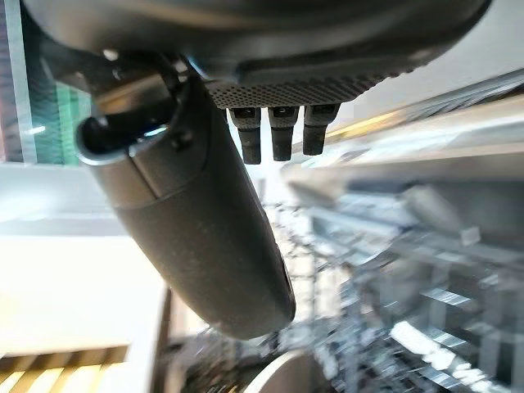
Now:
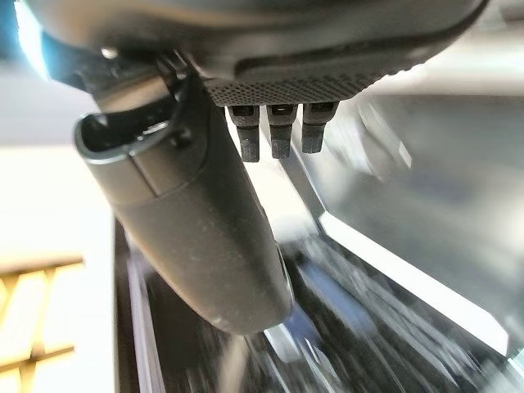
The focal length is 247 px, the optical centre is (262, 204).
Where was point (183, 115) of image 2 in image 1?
on the gripper
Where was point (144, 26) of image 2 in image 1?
on the gripper
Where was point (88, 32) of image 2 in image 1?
on the gripper
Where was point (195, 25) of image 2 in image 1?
on the gripper
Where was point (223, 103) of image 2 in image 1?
on the gripper
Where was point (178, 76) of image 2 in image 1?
on the gripper
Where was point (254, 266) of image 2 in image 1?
on the gripper
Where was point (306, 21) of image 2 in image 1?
on the gripper
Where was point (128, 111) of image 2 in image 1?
on the gripper
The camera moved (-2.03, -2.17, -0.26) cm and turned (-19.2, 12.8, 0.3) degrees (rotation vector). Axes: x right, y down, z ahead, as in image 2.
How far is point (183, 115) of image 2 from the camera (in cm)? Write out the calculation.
In image 1: it moves with the camera, so can't triangulate
Depth by eye ≈ 5.0 cm
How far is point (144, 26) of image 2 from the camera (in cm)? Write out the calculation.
In image 1: it moves with the camera, so can't triangulate
Depth by eye ≈ 4.0 cm
